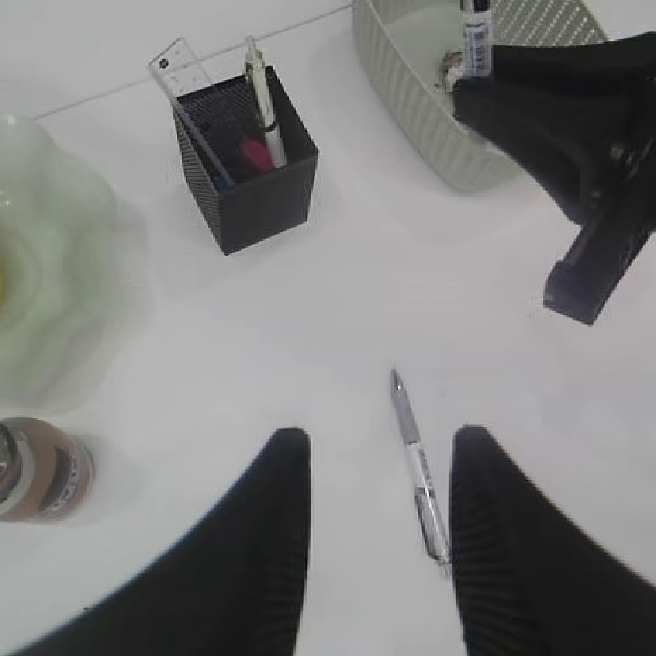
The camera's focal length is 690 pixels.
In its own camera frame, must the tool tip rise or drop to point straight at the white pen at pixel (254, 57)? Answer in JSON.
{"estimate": "up"}

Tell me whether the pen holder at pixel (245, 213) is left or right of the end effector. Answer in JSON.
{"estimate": "left"}

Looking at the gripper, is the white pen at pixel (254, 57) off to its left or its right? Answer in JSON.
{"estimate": "left"}

